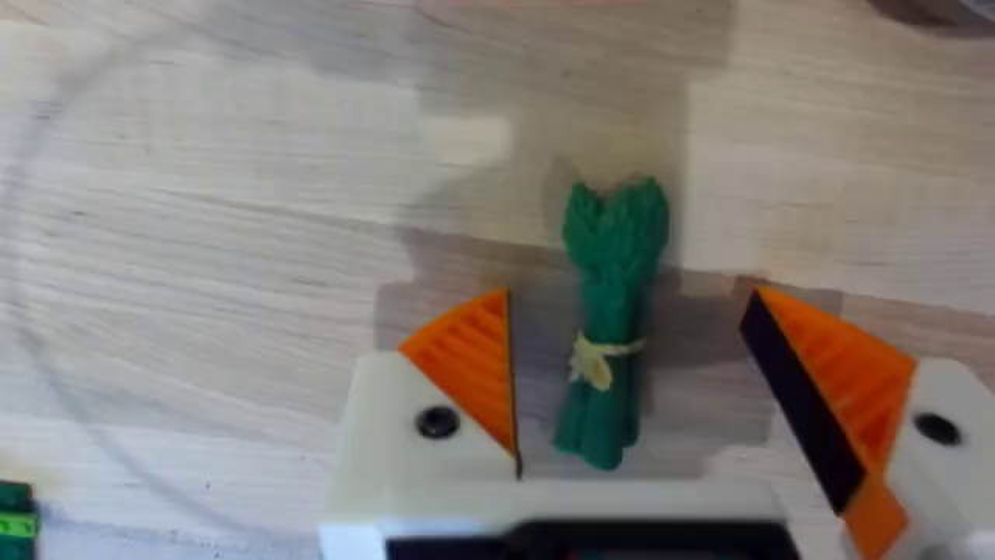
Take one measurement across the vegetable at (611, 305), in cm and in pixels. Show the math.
Real span ≈ 9.7 cm
Opposite edges: (605, 470), (617, 187)
Apparent span = √((617 - 605)² + (470 - 187)²) = 283 px
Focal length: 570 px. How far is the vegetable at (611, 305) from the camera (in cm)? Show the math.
Depth = focal length · real span / apparent span = 570 · 9.7 / 283 = 19.5 cm
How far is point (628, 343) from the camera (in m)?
0.186
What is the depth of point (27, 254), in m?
0.194
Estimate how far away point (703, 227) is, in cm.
19.7
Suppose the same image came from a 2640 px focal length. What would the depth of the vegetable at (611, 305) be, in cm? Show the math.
Depth = focal length · real span / apparent span = 2640 · 9.7 / 283 = 90.5 cm
